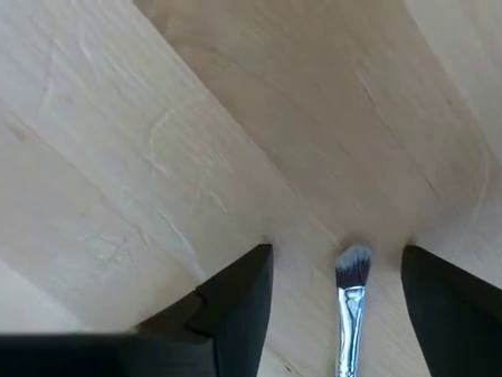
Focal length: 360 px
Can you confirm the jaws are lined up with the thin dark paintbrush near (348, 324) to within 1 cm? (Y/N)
N
